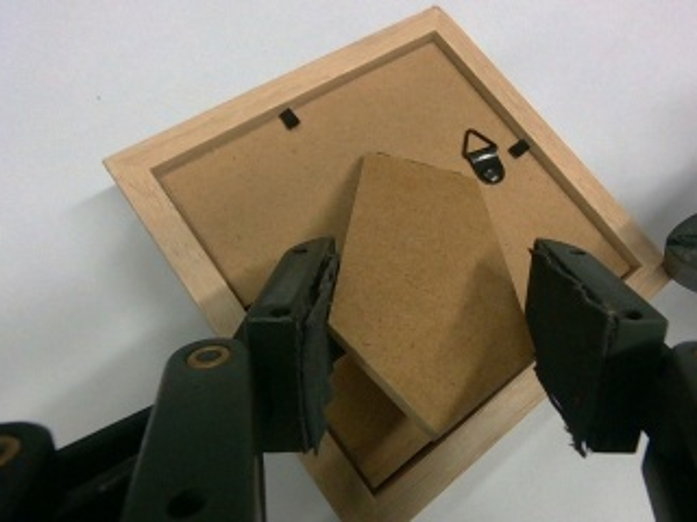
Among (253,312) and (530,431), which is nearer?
(253,312)

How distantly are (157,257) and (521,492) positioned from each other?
13.6 cm

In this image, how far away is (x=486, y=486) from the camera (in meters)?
0.140

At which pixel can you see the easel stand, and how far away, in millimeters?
[419,283], 95 millimeters

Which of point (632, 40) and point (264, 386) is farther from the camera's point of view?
point (632, 40)

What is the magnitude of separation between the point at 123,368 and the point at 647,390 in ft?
0.446

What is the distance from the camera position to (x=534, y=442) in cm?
14.6

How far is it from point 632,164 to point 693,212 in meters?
0.031

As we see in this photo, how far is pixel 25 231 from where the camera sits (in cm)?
15.6

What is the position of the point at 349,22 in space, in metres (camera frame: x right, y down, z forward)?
(0.001, -0.099, 0.196)

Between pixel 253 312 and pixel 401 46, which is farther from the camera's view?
pixel 401 46

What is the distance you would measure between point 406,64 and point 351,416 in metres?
0.113

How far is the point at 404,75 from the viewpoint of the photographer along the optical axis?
155 millimetres

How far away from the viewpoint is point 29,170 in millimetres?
163

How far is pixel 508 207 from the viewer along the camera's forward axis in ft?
0.468

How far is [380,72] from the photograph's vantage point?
15.4 cm

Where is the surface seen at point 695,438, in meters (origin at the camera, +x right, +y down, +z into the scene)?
(0.042, 0.021, 0.053)

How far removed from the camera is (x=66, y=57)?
17.9cm
